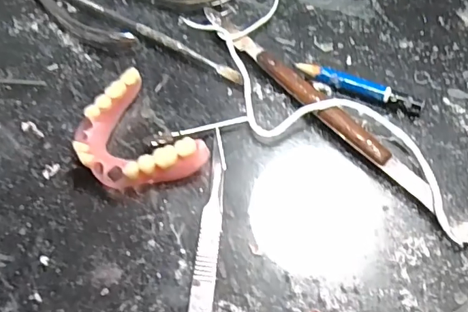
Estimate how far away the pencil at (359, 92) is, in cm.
24.8
